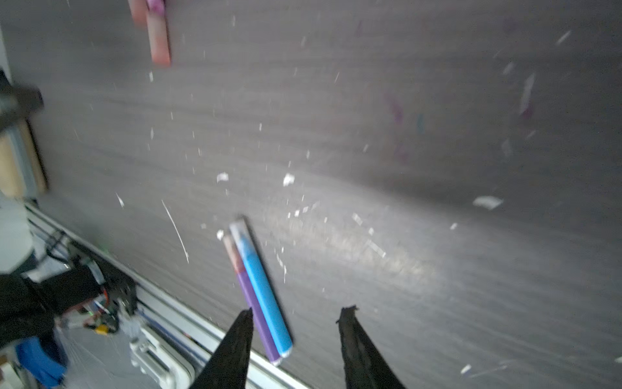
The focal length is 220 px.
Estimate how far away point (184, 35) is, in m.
0.207
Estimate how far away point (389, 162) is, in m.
0.151
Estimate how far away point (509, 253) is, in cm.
13.2
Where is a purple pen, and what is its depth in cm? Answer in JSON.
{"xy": [275, 358], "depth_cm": 21.7}
